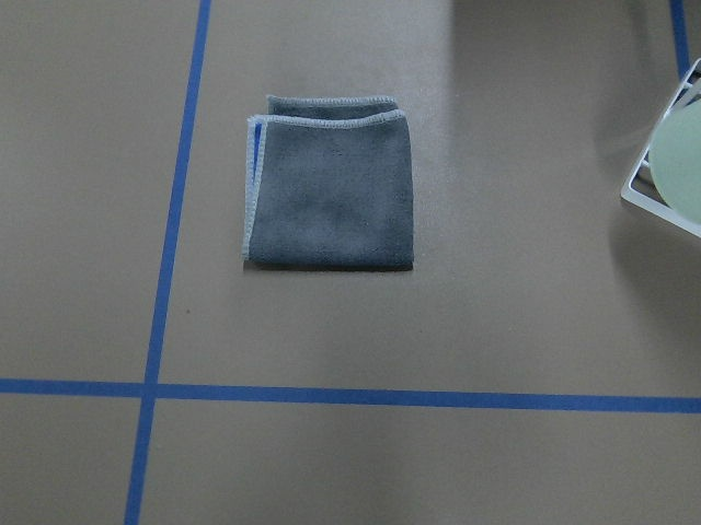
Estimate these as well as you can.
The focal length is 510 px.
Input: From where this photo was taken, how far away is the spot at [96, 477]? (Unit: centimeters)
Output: 34 centimeters.
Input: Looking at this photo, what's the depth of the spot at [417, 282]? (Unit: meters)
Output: 0.37 meters.
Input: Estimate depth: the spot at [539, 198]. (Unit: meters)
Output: 0.38 meters.
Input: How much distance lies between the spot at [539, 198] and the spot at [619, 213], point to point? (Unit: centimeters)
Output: 6 centimeters.
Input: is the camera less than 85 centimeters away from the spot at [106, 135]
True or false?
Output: True.
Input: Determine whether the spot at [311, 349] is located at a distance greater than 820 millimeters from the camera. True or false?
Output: False.
